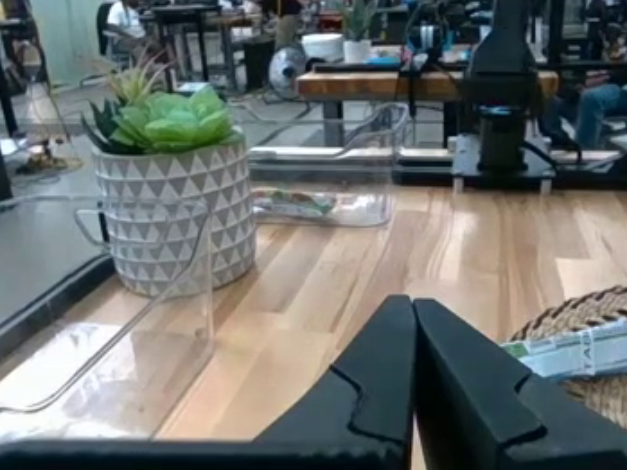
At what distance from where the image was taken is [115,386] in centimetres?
40.7

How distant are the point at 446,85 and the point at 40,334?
1537 mm

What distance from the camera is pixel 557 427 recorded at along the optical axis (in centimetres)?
5.8

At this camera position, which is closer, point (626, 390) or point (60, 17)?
point (626, 390)

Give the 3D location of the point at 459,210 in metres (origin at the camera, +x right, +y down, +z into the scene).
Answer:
(0.171, -0.028, 0.669)

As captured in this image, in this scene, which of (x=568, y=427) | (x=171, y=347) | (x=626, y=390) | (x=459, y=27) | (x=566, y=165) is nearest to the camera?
(x=568, y=427)

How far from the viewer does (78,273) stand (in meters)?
0.553

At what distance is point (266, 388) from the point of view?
1.282ft

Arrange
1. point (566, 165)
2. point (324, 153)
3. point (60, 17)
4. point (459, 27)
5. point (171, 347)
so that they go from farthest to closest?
point (60, 17) > point (459, 27) > point (324, 153) > point (566, 165) > point (171, 347)

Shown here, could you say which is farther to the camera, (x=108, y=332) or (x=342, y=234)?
(x=342, y=234)

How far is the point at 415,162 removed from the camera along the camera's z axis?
80.8 cm

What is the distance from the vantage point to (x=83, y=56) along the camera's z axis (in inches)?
197.66

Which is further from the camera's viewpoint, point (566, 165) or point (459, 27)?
point (459, 27)

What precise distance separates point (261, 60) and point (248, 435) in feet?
17.135

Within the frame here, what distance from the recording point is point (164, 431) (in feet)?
1.181

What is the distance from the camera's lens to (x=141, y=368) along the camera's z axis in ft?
1.394

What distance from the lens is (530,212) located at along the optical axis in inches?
25.44

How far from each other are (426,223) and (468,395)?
58.4 centimetres

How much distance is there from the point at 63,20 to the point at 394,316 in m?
5.534

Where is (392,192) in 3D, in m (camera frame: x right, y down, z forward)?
(0.101, -0.053, 0.727)

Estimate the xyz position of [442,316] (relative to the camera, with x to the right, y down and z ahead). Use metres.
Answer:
(0.021, 0.013, 0.093)

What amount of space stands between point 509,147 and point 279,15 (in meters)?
4.681

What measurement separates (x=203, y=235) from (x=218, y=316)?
0.231 feet
